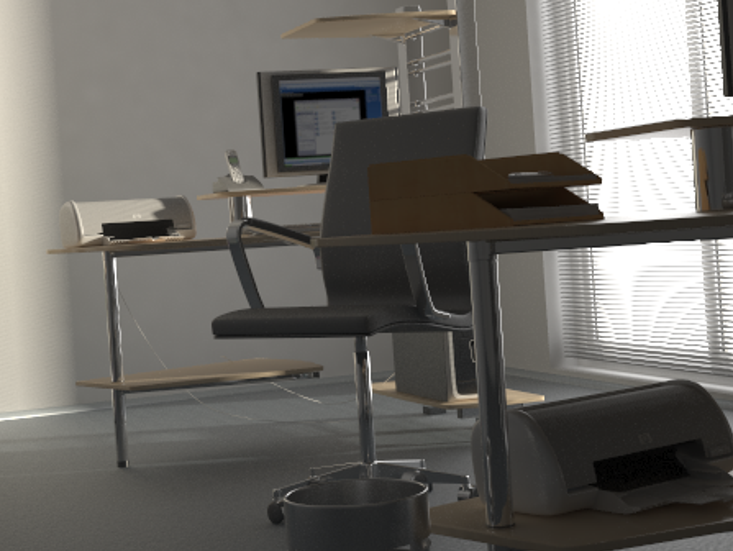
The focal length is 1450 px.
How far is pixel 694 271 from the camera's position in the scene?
547 centimetres

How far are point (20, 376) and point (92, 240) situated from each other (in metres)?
1.72

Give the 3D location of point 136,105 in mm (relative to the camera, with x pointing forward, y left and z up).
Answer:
(6564, 1041, 770)

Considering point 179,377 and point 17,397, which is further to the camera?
point 17,397

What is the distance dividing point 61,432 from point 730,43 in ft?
12.7

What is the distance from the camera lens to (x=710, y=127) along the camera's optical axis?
7.90ft

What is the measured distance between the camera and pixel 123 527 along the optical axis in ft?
12.5

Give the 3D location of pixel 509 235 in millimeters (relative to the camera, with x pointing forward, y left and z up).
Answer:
(2023, -198, 56)

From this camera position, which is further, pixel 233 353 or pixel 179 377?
pixel 233 353

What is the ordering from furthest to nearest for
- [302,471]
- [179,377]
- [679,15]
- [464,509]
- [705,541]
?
[679,15]
[179,377]
[302,471]
[705,541]
[464,509]

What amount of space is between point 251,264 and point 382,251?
9.34 ft

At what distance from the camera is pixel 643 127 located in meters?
2.51

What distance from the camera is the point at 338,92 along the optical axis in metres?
5.19

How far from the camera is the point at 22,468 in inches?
194

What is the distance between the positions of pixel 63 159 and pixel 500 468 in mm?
4593

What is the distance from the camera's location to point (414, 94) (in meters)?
5.54

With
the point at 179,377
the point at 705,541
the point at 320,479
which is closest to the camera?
the point at 705,541

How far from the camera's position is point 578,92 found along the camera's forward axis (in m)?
6.21

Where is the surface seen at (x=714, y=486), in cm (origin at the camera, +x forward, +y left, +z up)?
(233, -55, -33)

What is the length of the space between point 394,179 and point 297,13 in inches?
182

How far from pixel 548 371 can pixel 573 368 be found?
0.12 metres

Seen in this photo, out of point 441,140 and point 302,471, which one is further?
point 302,471

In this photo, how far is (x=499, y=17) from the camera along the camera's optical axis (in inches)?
261
